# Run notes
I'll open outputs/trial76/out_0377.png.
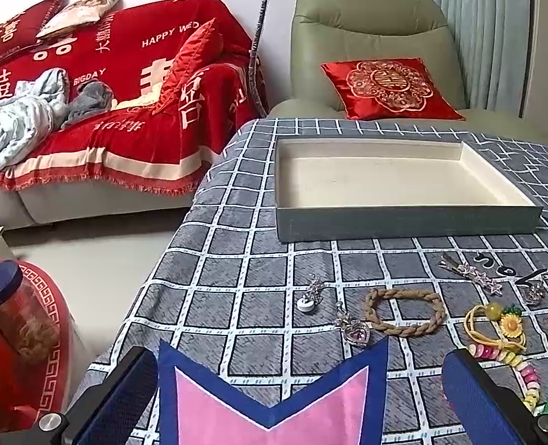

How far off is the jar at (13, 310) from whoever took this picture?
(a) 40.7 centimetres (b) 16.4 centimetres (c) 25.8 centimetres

(a) 40.7 centimetres

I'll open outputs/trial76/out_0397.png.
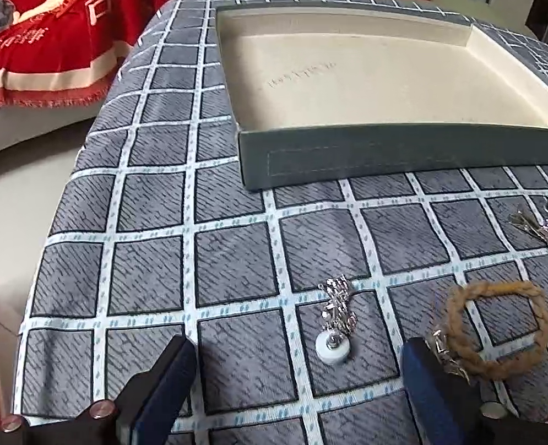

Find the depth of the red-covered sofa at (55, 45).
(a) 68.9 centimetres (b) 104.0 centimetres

(a) 68.9 centimetres

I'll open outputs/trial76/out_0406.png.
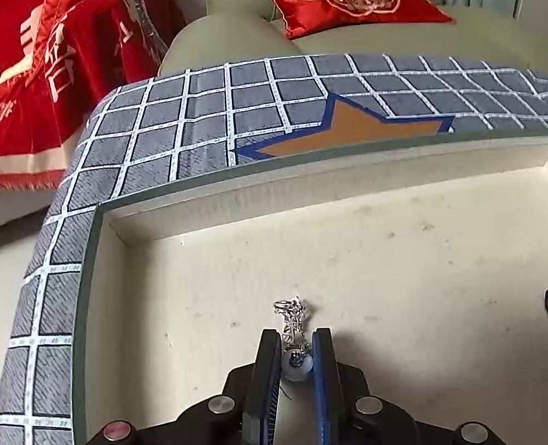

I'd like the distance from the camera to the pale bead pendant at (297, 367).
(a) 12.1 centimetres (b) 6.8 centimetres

(a) 12.1 centimetres

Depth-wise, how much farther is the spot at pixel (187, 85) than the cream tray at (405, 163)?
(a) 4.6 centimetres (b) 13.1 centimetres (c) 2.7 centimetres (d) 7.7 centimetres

(b) 13.1 centimetres

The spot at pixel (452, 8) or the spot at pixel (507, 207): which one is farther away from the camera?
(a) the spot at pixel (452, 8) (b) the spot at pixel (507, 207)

(a) the spot at pixel (452, 8)

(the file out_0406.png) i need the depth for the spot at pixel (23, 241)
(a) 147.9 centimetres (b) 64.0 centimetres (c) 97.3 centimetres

(c) 97.3 centimetres

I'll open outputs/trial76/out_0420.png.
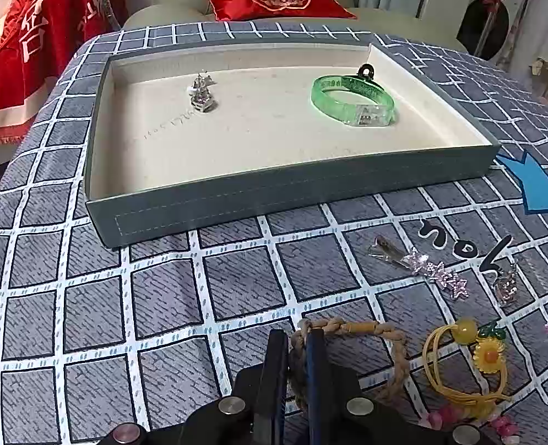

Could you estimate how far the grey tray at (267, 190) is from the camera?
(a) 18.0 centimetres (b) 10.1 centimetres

(a) 18.0 centimetres

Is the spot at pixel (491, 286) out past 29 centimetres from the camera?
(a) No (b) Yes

(a) No

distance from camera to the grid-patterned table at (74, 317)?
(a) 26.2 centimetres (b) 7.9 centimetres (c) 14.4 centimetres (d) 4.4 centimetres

(c) 14.4 centimetres

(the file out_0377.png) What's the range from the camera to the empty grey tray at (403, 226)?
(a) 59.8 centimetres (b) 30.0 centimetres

(b) 30.0 centimetres

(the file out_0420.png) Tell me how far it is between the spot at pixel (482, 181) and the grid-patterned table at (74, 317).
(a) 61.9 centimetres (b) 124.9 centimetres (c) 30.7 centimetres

(c) 30.7 centimetres

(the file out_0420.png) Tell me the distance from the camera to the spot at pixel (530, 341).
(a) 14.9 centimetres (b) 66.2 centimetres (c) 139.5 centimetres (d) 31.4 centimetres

(a) 14.9 centimetres

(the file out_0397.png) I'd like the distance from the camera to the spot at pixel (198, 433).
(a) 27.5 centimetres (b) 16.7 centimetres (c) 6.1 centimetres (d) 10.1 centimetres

(d) 10.1 centimetres

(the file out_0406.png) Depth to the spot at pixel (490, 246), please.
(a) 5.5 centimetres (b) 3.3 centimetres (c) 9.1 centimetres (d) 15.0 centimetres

(d) 15.0 centimetres

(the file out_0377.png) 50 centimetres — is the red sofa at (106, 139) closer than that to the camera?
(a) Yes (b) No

(b) No

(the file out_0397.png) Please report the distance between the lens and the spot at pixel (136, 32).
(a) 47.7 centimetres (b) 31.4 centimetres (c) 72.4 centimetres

(c) 72.4 centimetres

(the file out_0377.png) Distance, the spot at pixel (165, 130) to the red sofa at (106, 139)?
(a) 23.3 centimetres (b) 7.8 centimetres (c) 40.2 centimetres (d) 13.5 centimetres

(a) 23.3 centimetres

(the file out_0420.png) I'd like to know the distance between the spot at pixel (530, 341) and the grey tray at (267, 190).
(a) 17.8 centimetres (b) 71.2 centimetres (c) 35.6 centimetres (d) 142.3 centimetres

(a) 17.8 centimetres

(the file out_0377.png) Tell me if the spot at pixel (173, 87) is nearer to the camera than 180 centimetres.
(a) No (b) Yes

(b) Yes

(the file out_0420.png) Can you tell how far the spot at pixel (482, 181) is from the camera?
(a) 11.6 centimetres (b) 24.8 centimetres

(b) 24.8 centimetres

